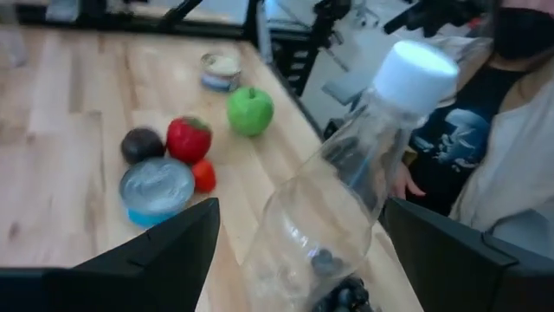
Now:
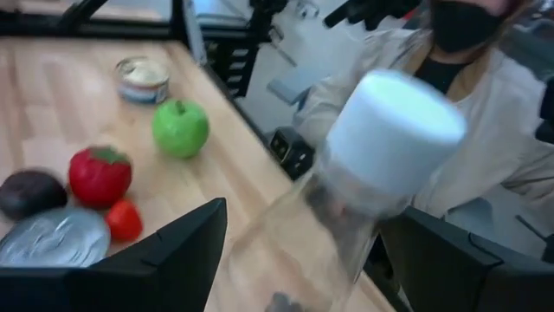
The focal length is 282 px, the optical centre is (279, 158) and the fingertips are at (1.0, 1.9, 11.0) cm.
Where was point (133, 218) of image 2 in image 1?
[210, 175]
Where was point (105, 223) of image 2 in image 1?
[191, 173]
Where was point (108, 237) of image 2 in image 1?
[193, 185]
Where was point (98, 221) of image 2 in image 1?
[186, 171]
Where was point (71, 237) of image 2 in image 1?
[168, 180]
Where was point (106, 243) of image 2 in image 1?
[192, 188]
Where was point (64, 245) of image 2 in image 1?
[164, 184]
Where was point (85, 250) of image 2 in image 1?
[177, 190]
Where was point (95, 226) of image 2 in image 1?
[184, 175]
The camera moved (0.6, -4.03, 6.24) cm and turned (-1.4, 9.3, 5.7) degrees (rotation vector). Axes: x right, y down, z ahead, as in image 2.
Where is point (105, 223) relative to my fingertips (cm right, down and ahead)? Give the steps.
Same point in image 1: (191, 173)
Lens distortion: small
Without the rotation = (191, 173) rotated by (1.4, -9.3, -5.7) degrees = (140, 178)
Parallax in y = 178 − 223 = -45 px
Pixels from centre = 178 − 158 = 20 px
Depth = (focal length × move down − pixels from centre × move ahead) / parallax = (282 × (-4.03) − 20 × 6.24) / (-45) = (-1136.46 − 124.8) / (-45) = -1261.26 / (-45) = 28.0 cm
Right of the camera ≈ -17.5 cm
Down from the camera ≈ 6.5 cm
Offset = (right, down, depth) − fingertips = (-17.5, 6.5, 28.0) − (1.0, 1.9, 11.0) = (-18.5, 4.6, 17.0) cm
Between the fingers? no
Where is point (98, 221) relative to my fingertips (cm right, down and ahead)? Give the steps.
Same point in image 1: (186, 171)
Lens distortion: small
Without the rotation = (186, 171) rotated by (1.4, -9.3, -5.7) degrees = (134, 177)
Parallax in y = 177 − 221 = -44 px
Pixels from centre = 177 − 158 = 19 px
Depth = (focal length × move down − pixels from centre × move ahead) / parallax = (282 × (-4.03) − 19 × 6.24) / (-44) = (-1136.46 − 118.56) / (-44) = -1255.02 / (-44) = 28.5 cm
Right of the camera ≈ -18.5 cm
Down from the camera ≈ 6.5 cm
Offset = (right, down, depth) − fingertips = (-18.5, 6.5, 28.5) − (1.0, 1.9, 11.0) = (-19.5, 4.6, 17.5) cm
Between the fingers? no
